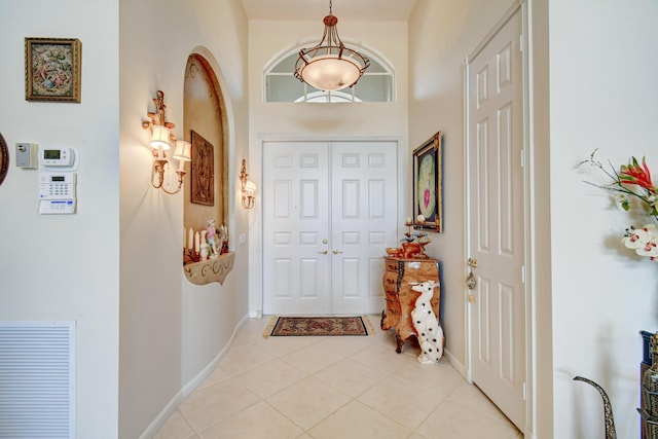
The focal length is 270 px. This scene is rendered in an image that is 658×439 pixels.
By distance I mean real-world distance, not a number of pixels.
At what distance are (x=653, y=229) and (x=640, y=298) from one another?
392mm

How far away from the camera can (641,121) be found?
1405 mm

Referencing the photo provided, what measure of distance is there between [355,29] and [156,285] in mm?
3995

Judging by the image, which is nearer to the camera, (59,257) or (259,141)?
(59,257)

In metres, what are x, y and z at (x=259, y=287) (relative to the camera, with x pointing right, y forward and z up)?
(-0.95, 3.76, -0.93)

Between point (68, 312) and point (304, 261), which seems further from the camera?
point (304, 261)

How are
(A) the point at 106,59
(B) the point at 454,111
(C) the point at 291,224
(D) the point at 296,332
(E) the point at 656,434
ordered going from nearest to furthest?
(E) the point at 656,434
(A) the point at 106,59
(B) the point at 454,111
(D) the point at 296,332
(C) the point at 291,224

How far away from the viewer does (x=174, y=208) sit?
1.93 metres

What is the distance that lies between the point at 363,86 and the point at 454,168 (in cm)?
212

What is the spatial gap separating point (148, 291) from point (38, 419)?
0.76m

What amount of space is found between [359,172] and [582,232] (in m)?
2.71

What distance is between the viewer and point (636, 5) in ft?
4.62

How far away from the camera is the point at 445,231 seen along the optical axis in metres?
2.65

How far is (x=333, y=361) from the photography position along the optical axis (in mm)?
2555

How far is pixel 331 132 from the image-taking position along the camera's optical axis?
12.5 feet

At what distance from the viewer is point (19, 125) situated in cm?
140

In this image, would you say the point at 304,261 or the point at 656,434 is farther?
the point at 304,261

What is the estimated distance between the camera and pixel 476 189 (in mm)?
2137

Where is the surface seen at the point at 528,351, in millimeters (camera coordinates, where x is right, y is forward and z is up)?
(1132, 1550, -745)

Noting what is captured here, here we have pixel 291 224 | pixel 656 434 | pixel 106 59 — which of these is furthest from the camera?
pixel 291 224

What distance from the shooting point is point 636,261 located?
139 cm

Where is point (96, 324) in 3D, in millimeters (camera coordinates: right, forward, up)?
(-1191, 1400, -537)

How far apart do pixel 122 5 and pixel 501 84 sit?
2259mm
